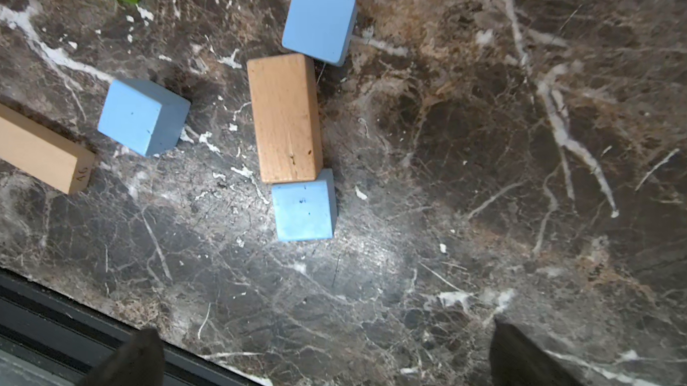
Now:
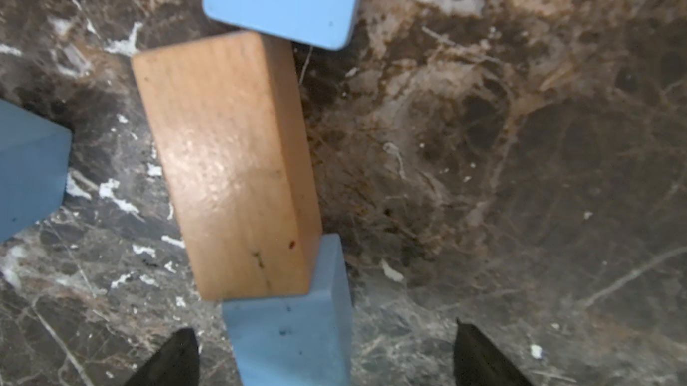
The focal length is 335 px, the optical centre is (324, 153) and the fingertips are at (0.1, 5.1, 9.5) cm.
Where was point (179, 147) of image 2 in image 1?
[262, 103]
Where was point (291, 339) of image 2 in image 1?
[305, 205]
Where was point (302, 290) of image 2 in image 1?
[312, 177]
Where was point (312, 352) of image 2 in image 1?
[315, 214]
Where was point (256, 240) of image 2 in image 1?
[293, 150]
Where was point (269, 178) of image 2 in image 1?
[301, 119]
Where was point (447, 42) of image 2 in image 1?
[390, 67]
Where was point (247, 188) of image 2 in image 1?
[291, 124]
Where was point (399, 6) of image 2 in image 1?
[367, 49]
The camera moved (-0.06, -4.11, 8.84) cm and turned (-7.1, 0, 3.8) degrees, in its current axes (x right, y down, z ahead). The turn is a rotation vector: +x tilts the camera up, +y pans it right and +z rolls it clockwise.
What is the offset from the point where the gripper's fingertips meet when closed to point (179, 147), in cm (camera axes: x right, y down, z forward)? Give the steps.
Same point in image 1: (262, 103)
Lens distortion: small, but non-square pixels can throw off triangulation
Depth by eye ≈ 7.6 cm
Right of the camera = (x - centre x) · depth / focal length = (179 - 324) · 7.6 / 335 = -3.3 cm
Down from the camera = (y - centre y) · depth / focal length = (147 - 153) · 7.6 / 335 = -0.1 cm
From the fingertips = (right, down, depth) - fingertips = (-3.3, -0.1, 7.6) - (0.1, 5.1, 9.5) = (-3.4, -5.2, -1.9) cm
If I closed now, would that point be between the fingertips? no
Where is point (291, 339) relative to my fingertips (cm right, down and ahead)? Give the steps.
Same point in image 1: (305, 205)
Lens distortion: small
With the camera's turn undone = (305, 205) rotated by (7.1, 0, -3.8) degrees = (307, 164)
Parallax in y = 164 - 339 = -175 px
Pixels from centre = 164 - 153 = 11 px
Depth = (focal length · move down - pixels from centre · move ahead) / parallax = (335 · (-4.11) - 11 · 8.84) / (-175) = (-1376.85 - 97.24) / (-175) = -1474.09 / (-175) = 8.4 cm
Right of the camera ≈ -0.9 cm
Down from the camera ≈ 4.4 cm
From the fingertips = (right, down, depth) - fingertips = (-0.9, 4.4, 8.4) - (0.1, 5.1, 9.5) = (-1.0, -0.7, -1.1) cm
If I closed now, would that point be between the fingertips? maybe
